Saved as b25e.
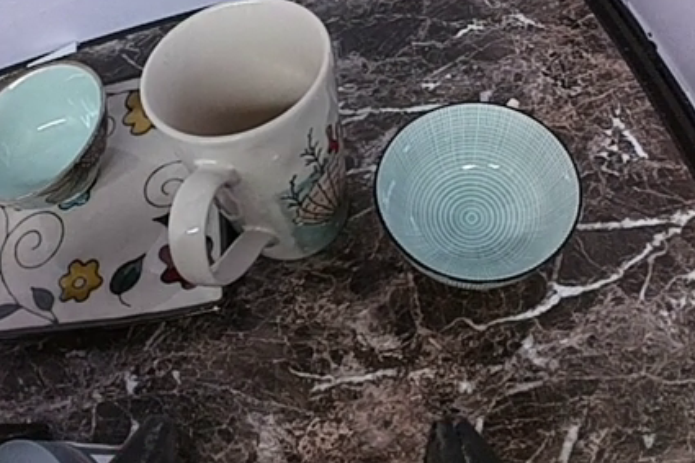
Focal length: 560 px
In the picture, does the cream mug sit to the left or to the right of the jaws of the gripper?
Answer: Left.
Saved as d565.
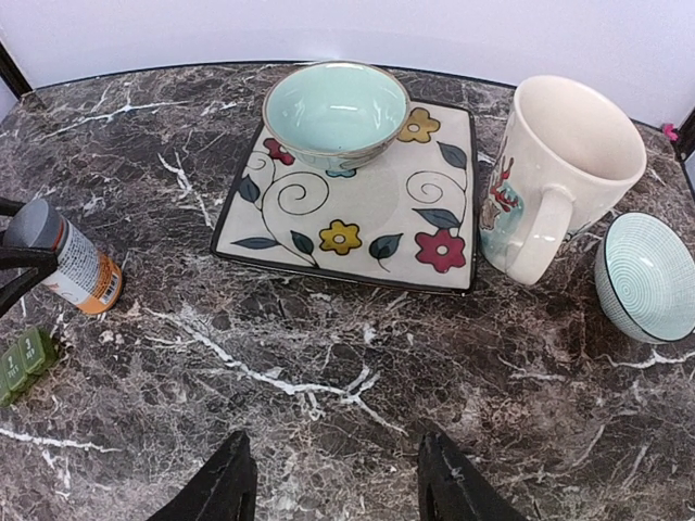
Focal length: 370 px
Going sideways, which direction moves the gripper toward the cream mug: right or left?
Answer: Right.
